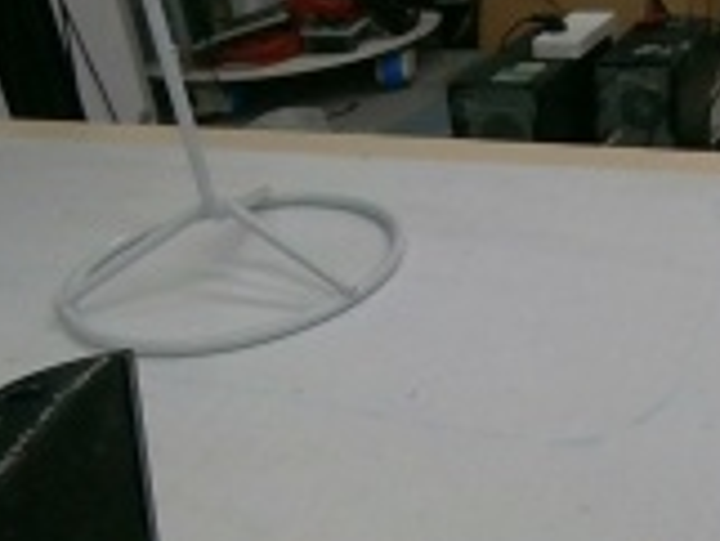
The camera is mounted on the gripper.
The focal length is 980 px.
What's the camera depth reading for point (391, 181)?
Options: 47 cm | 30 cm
47 cm
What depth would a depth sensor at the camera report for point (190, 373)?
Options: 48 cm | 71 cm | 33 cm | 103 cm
33 cm
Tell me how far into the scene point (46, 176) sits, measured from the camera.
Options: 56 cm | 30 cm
56 cm
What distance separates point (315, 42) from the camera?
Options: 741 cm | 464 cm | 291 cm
291 cm
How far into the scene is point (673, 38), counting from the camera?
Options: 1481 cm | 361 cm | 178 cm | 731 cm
178 cm
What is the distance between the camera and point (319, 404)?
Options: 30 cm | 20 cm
30 cm
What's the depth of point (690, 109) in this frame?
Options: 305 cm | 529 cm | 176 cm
176 cm
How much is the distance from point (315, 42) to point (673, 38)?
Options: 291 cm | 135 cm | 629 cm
135 cm
